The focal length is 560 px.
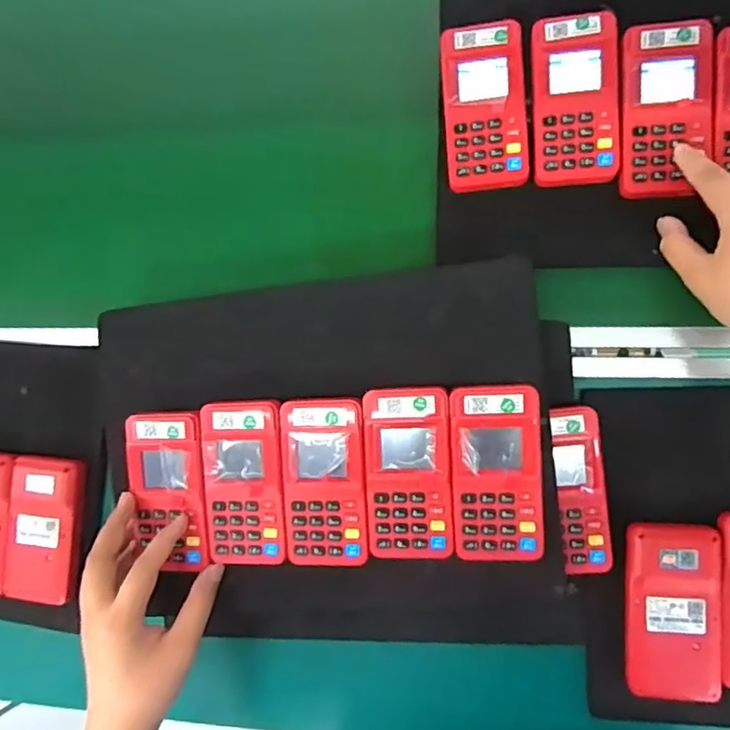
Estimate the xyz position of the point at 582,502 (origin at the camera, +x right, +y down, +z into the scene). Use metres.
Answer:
(0.160, 0.101, 0.398)

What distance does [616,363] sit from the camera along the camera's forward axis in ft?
1.420

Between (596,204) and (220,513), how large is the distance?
1.224ft

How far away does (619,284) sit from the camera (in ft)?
1.382

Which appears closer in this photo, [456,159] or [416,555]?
[416,555]

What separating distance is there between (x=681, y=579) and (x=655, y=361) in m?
0.161

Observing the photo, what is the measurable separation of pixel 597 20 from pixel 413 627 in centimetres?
47.7

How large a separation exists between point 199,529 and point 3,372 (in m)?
0.245

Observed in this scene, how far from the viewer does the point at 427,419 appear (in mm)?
390

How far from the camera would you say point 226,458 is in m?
0.421

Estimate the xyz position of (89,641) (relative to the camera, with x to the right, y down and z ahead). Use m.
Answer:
(-0.186, 0.188, 0.378)

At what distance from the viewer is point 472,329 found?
40.3cm

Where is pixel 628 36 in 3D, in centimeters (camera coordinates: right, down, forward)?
(19.5, -24.1, 41.0)

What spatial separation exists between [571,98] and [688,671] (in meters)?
0.426

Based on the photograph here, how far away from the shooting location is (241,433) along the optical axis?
0.419 m

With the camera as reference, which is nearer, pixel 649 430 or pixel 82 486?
pixel 649 430

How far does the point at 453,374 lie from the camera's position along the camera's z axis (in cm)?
40.3

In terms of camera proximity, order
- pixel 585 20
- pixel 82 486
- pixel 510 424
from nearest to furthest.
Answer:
pixel 510 424
pixel 585 20
pixel 82 486

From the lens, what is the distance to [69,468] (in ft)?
1.597

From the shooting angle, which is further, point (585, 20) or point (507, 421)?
point (585, 20)

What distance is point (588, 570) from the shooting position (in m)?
0.393

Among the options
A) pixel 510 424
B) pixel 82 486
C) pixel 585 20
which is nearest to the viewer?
pixel 510 424

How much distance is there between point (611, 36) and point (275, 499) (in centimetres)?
42.4
